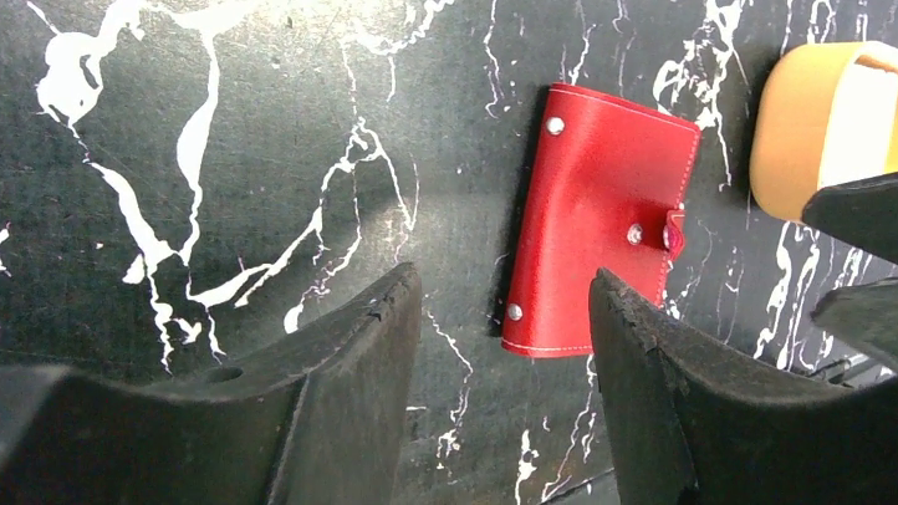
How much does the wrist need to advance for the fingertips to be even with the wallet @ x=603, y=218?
Approx. 55 millimetres.
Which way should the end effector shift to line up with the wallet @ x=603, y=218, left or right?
Right.
